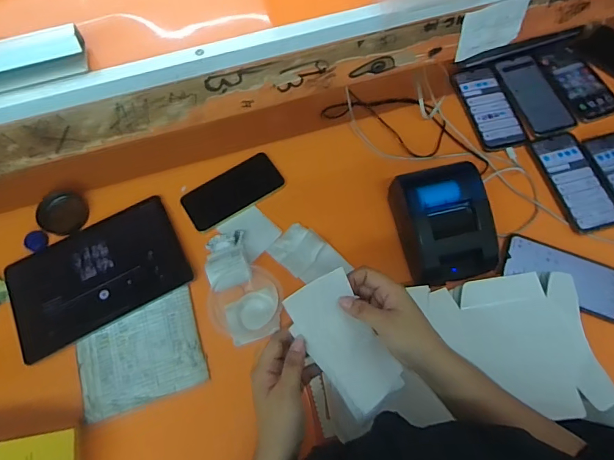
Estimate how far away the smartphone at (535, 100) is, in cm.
72.5
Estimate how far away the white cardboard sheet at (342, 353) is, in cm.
41.1
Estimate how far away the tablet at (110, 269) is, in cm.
61.2
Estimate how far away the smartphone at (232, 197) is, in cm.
66.1
